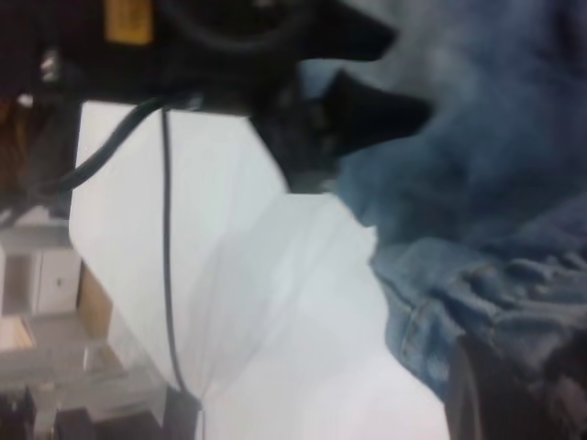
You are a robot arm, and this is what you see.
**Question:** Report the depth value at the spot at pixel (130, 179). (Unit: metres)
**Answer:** 0.721 metres

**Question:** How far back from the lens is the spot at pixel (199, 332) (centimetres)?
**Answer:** 57.4 centimetres

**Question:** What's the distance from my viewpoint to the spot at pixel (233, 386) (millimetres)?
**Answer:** 522 millimetres

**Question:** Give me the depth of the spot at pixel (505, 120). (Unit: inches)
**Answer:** 10.9 inches

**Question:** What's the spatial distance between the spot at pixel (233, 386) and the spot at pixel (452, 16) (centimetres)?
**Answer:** 36.8 centimetres

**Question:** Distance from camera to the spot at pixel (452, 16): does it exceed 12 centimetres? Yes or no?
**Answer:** yes

